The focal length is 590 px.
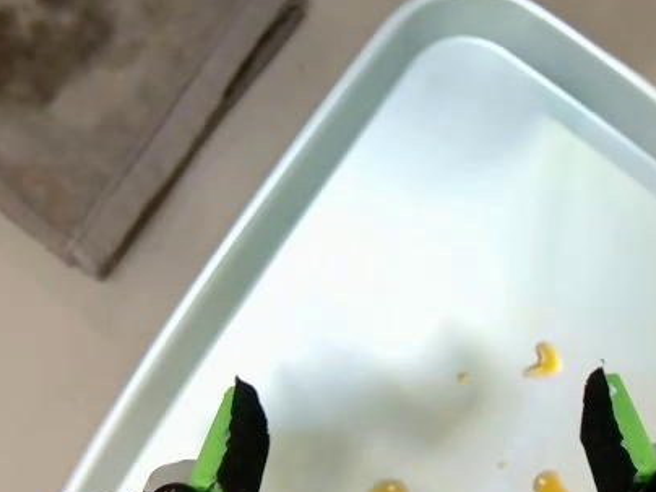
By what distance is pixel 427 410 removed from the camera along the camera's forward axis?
24.3 centimetres

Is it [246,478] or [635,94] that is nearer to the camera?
[246,478]

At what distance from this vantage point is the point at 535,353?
0.808 feet

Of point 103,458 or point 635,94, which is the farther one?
point 635,94

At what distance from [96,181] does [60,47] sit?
0.071m

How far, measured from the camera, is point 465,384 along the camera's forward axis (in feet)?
0.803

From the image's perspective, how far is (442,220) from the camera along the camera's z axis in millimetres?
251

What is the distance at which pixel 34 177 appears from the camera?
24.3 cm

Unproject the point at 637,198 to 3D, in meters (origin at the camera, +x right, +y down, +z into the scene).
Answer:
(0.145, -0.021, 0.254)

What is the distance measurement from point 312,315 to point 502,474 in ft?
0.358

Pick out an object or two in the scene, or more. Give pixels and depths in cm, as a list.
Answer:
- cloth (91, 57): 25.1 cm
- silver tray (288, 221): 24.4 cm

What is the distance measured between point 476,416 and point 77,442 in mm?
178

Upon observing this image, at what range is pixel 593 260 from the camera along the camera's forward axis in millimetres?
250

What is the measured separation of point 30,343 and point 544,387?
0.232m

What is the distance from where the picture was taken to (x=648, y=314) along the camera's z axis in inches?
9.77

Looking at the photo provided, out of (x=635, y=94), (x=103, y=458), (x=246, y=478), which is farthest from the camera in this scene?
(x=635, y=94)

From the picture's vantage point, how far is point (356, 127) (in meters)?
0.248

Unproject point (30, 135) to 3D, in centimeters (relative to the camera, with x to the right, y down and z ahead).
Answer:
(-13.7, -4.8, 24.6)
